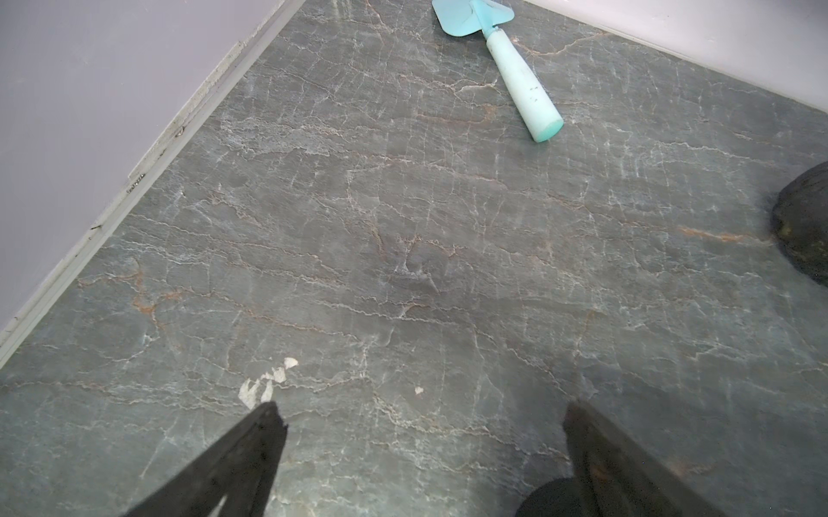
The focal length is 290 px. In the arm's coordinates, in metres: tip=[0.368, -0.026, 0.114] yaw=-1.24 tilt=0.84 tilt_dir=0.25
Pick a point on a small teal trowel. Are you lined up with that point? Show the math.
Small teal trowel: pixel (464, 17)
Going straight down, the gripper lands at: (404, 397)
Gap right in the picture ≈ 0.051 m
Gap up in the picture ≈ 0.307 m
Picture right, in the arm's axes = (cos(yaw), sin(yaw)) = (cos(-1.24), sin(-1.24)) = (0.325, -0.946)
Picture up, in the arm's axes = (-sin(yaw), cos(yaw)) = (0.946, 0.325)
Move = gap right × picture right + gap up × picture up = 0.051 × (0.325, -0.946) + 0.307 × (0.946, 0.325) = (0.307, 0.052) m
Target = tip + move = (0.368, -0.026) + (0.307, 0.052) = (0.675, 0.026) m
Distance to move = √(0.307² + 0.052²) = 0.311 m
Lined up (within 0.02 m)? 0.311 ≥ 0.02, so no
